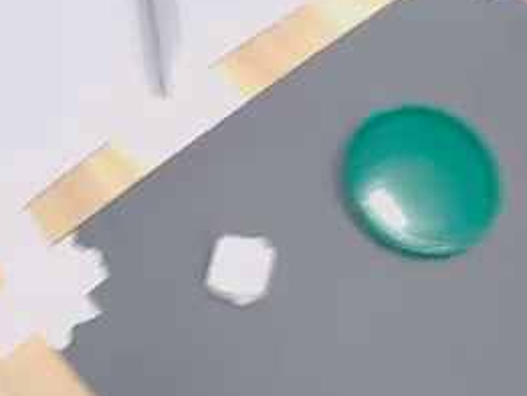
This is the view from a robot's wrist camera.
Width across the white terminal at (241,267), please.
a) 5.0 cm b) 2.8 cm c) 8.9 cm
b

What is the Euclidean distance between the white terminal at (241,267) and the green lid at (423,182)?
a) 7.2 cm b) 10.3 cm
b

